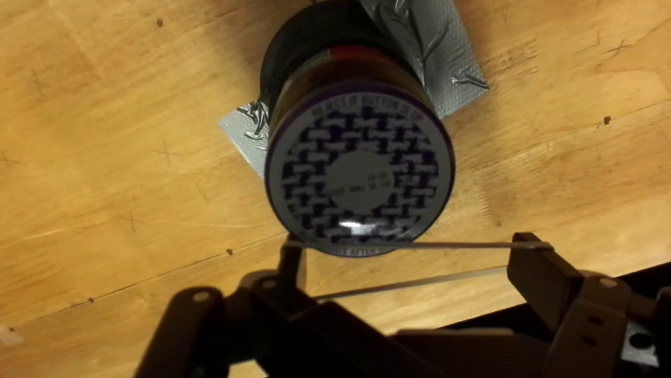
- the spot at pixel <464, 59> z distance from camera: 9.6 inches
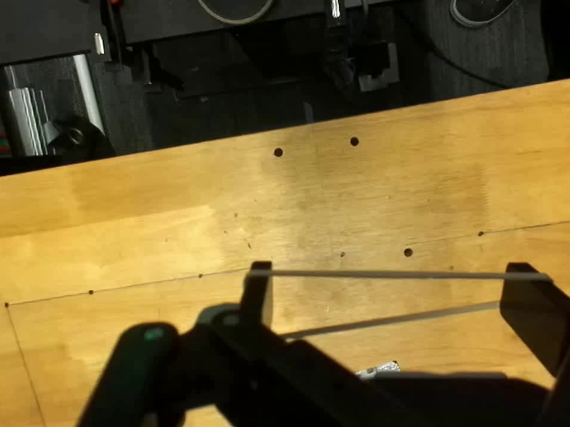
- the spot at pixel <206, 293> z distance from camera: 19.3 inches
